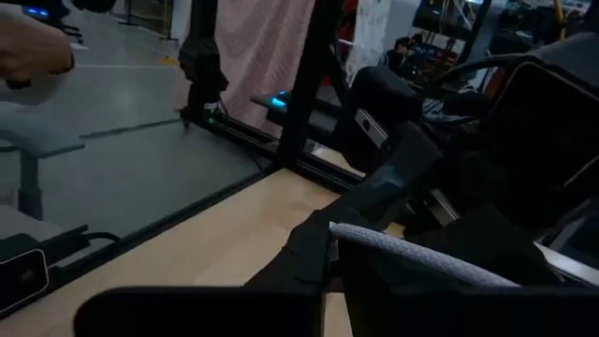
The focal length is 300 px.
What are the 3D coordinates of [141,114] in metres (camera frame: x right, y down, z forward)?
(-1.355, -0.464, 2.530)

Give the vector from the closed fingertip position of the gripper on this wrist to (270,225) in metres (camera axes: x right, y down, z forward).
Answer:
(-0.055, 0.058, 0.307)

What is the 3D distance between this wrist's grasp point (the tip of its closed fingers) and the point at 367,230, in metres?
0.032

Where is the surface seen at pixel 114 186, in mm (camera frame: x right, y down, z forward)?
(-1041, 94, 1661)

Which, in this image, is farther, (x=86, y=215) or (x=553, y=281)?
(x=86, y=215)

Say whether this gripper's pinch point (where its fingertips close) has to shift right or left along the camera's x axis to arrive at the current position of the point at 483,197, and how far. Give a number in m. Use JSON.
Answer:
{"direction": "right", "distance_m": 0.075}

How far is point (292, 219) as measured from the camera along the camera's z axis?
44.1cm

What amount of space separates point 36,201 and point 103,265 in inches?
26.55

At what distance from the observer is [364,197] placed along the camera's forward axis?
0.383 feet

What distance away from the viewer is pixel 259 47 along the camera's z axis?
6.694 feet

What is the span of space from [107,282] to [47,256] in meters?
0.056

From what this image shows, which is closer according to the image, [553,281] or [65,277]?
[553,281]

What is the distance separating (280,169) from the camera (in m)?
0.569

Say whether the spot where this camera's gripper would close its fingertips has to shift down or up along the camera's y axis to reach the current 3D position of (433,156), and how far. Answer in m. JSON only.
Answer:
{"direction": "up", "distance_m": 0.024}

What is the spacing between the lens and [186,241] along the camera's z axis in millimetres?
350

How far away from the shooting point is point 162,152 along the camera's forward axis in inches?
83.54

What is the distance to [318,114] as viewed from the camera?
920 millimetres

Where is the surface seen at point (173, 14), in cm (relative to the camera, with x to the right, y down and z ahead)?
(-191.1, -229.9, 443.6)

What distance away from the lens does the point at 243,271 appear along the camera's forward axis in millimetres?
332

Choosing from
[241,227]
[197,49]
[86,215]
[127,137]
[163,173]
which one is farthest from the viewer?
[127,137]

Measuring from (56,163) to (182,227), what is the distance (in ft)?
6.053

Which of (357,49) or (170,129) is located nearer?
(357,49)

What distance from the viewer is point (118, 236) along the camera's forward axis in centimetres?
32.6

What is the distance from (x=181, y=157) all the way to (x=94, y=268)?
195.9 centimetres

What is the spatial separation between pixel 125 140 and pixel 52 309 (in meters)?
2.179

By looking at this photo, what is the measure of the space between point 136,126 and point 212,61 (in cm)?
204.2

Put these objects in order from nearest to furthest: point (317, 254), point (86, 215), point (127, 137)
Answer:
point (317, 254), point (86, 215), point (127, 137)
